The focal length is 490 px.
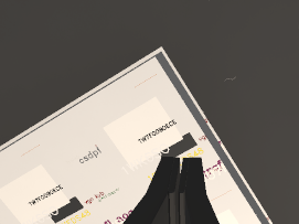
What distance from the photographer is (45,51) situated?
276 mm

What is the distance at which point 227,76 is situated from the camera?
26.6 centimetres

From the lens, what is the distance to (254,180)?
28.2cm

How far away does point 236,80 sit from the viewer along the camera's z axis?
26.6cm
